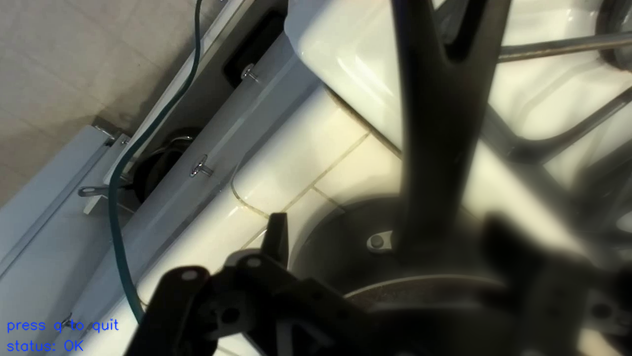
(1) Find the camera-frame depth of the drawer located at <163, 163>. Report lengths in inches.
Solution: 36.3 inches
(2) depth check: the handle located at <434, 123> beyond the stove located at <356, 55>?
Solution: nope
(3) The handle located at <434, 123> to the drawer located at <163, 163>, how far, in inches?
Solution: 35.9 inches
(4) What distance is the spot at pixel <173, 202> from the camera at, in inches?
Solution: 20.2 inches
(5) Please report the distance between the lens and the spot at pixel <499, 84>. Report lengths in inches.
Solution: 10.3 inches
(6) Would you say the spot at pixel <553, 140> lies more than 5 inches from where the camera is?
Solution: yep
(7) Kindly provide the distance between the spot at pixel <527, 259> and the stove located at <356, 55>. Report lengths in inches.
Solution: 5.7 inches
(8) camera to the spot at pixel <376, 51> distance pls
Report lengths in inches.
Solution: 8.5 inches
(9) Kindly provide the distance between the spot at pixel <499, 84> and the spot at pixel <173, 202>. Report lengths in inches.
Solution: 17.0 inches
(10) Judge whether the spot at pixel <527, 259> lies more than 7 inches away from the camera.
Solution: nope
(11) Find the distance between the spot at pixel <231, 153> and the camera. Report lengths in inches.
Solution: 15.3 inches
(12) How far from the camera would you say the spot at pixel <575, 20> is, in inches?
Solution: 9.5 inches
